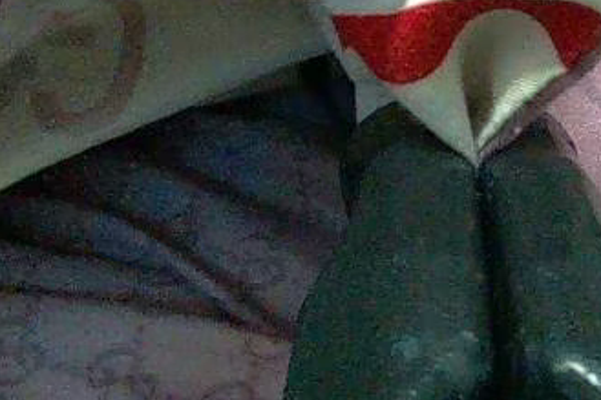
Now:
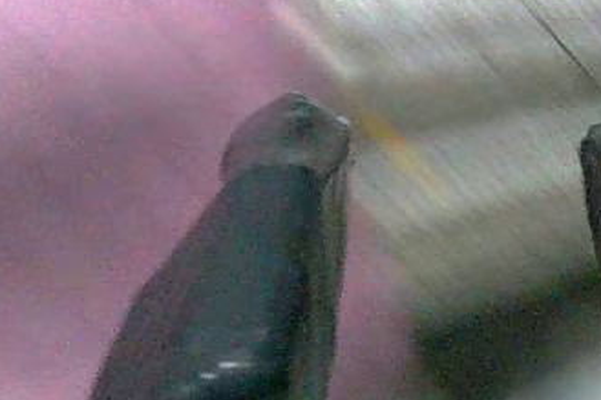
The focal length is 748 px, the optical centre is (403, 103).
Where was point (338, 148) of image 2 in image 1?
on the gripper
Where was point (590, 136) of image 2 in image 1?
on the gripper
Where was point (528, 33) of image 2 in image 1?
out of view
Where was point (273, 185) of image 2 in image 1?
on the gripper
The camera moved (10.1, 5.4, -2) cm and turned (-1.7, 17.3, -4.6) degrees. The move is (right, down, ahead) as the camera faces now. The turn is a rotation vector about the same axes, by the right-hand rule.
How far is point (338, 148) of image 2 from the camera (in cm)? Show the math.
Match in image 1: it moves with the camera, so can't triangulate
Depth ≈ 8.9 cm
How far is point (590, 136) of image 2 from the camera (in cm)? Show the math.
Match in image 1: it moves with the camera, so can't triangulate
Depth ≈ 10.2 cm
